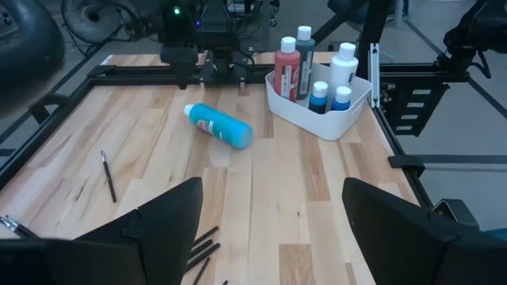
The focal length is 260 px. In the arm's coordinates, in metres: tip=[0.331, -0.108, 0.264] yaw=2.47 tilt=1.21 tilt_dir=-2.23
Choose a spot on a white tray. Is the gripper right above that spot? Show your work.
White tray: pixel (333, 129)
Going straight down, the gripper lands: below the image
Gap right in the image ≈ 0.135 m
Gap up in the image ≈ 0.331 m
Image right, in the arm's axes = (cos(yaw), sin(yaw)) = (cos(2.47), sin(2.47)) = (-0.783, 0.622)
Image up, in the arm's axes = (-sin(yaw), cos(yaw)) = (-0.622, -0.783)
Move = gap right × image right + gap up × image up = 0.135 × (-0.783, 0.622) + 0.331 × (-0.622, -0.783) = (-0.312, -0.175) m
New position = tip + move = (0.331, -0.108) + (-0.312, -0.175) = (0.019, -0.283) m
Distance to move = √((-0.312)² + (-0.175)²) = 0.358 m
Lined up (within 0.02 m)? 0.358 ≥ 0.02, so no
